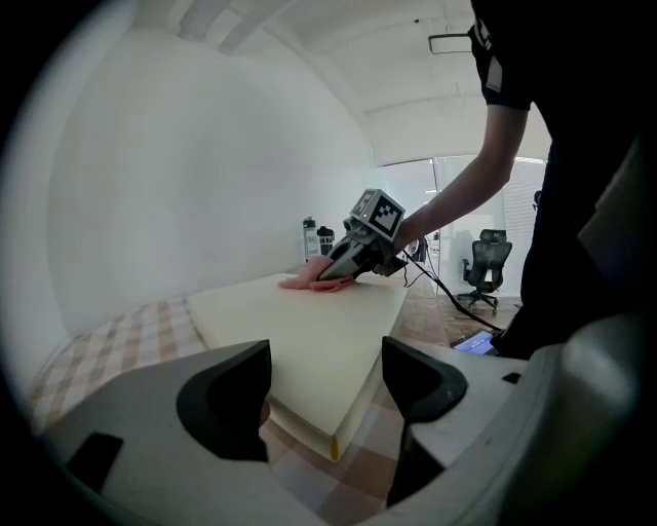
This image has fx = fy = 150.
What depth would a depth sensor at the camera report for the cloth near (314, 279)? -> 284 millimetres
